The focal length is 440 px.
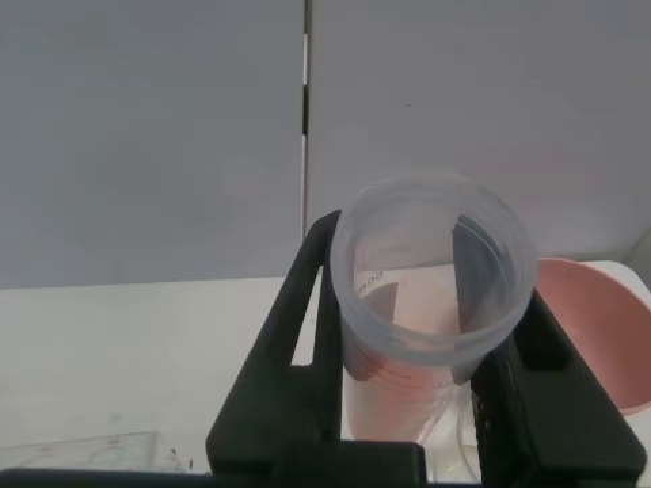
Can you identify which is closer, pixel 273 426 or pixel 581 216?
pixel 273 426

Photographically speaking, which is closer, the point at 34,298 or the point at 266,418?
the point at 266,418

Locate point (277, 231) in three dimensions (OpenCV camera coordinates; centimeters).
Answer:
(-4.4, -1.2, 41.6)

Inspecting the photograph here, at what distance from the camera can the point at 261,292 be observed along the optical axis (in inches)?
17.60

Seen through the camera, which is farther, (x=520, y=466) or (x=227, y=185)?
(x=227, y=185)

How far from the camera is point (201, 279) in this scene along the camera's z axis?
1.487ft

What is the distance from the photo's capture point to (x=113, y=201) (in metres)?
0.372

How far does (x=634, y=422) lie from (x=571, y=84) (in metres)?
0.297

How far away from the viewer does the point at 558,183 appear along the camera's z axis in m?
0.411

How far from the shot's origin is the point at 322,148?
355mm

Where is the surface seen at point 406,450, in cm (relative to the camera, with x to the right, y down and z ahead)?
(1.1, 2.9, 6.0)

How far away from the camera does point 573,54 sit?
0.314 metres

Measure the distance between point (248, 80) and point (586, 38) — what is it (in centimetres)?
24.7

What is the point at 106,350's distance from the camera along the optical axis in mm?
397

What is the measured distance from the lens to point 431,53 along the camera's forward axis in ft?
1.000

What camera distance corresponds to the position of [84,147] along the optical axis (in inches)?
13.15

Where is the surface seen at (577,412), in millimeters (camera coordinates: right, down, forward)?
(41, 27, 67)

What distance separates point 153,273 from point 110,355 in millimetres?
85

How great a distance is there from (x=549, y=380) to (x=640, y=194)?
0.474m

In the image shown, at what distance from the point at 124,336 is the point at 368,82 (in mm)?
303

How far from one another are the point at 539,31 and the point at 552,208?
19.4 cm

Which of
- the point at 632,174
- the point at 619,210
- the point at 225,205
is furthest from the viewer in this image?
the point at 619,210

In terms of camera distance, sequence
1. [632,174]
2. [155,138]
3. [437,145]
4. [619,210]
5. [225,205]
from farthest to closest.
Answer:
1. [619,210]
2. [632,174]
3. [225,205]
4. [437,145]
5. [155,138]
